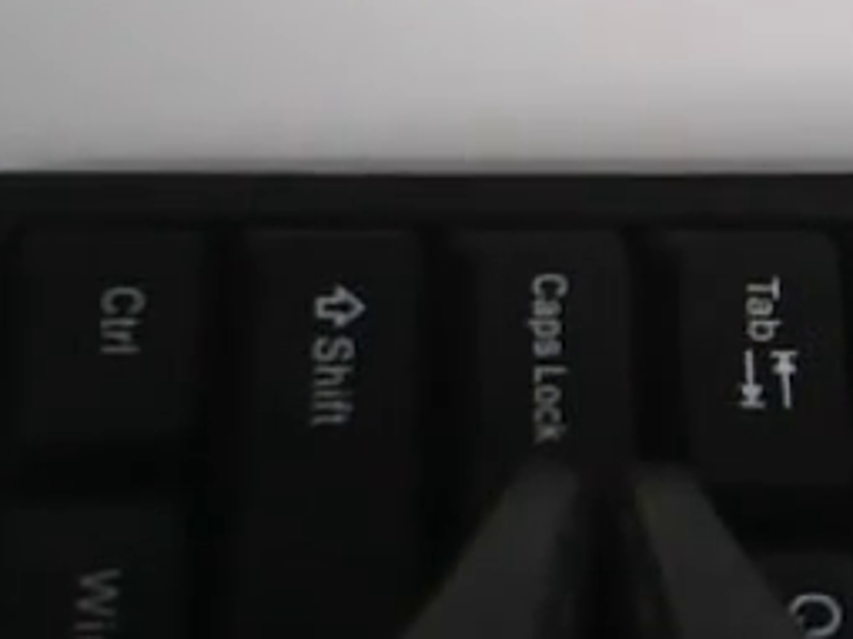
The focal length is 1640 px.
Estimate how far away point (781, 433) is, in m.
0.142
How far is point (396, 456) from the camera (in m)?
0.140
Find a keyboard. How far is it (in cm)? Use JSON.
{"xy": [162, 439], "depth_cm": 13.9}
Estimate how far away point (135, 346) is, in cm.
14.2
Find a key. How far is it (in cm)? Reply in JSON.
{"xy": [326, 550], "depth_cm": 13.6}
